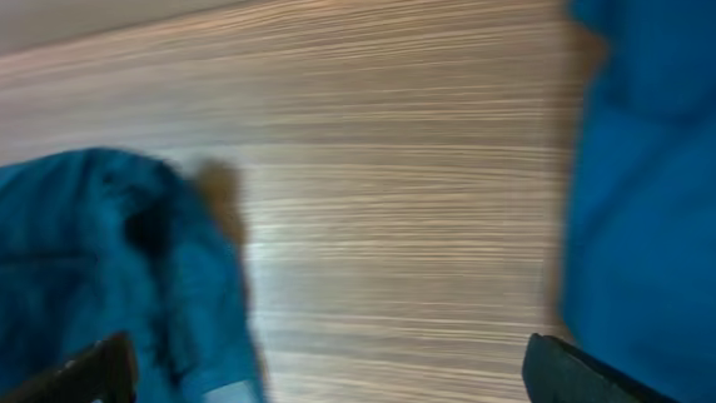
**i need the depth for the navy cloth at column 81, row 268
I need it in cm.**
27.3 cm.

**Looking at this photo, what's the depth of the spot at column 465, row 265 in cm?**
23.1 cm.

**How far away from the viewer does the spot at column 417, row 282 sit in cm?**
23.5 cm.

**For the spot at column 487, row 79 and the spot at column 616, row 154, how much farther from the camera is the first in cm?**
4.3 cm.

